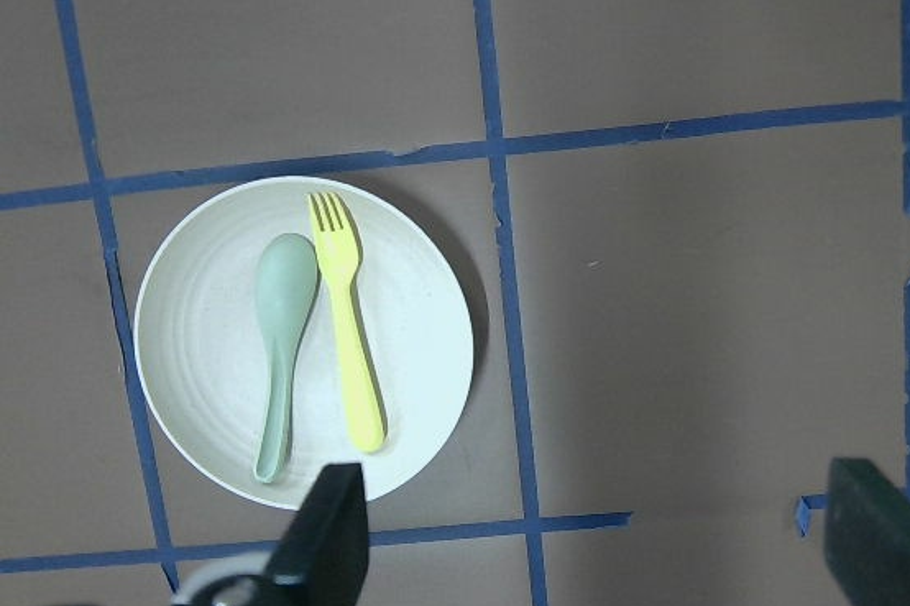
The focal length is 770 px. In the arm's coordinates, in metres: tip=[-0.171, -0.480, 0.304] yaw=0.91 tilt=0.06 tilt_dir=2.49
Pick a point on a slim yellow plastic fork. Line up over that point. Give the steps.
Slim yellow plastic fork: pixel (337, 245)
Where the gripper would land: (570, 289)
Offset right in the image ≈ -0.135 m
Offset up in the image ≈ 0.029 m
Image right, in the arm's axes = (cos(yaw), sin(yaw)) = (cos(0.91), sin(0.91)) = (0.614, 0.790)
Image up, in the arm's axes = (-sin(yaw), cos(yaw)) = (-0.790, 0.614)
Move = offset right · image right + offset up · image up = -0.135 · (0.614, 0.790) + 0.029 · (-0.790, 0.614) = (-0.106, -0.089) m
New position = tip + move = (-0.171, -0.480) + (-0.106, -0.089) = (-0.277, -0.569) m
Distance to move = √((-0.106)² + (-0.089)²) = 0.138 m
Already lined up (within 0.02 m)? 0.138 ≥ 0.02, so no
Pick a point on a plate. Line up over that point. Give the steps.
Plate: pixel (199, 344)
Where the gripper would land: (570, 289)
Offset right in the image ≈ -0.225 m
Offset up in the image ≈ -0.030 m
Image right, in the arm's axes = (cos(yaw), sin(yaw)) = (cos(0.91), sin(0.91)) = (0.614, 0.790)
Image up, in the arm's axes = (-sin(yaw), cos(yaw)) = (-0.790, 0.614)
Move = offset right · image right + offset up · image up = -0.225 · (0.614, 0.790) + (-0.030) · (-0.790, 0.614) = (-0.114, -0.196) m
New position = tip + move = (-0.171, -0.480) + (-0.114, -0.196) = (-0.285, -0.676) m
Distance to move = √((-0.114)² + (-0.196)²) = 0.227 m
Already lined up (within 0.02 m)? 0.227 ≥ 0.02, so no
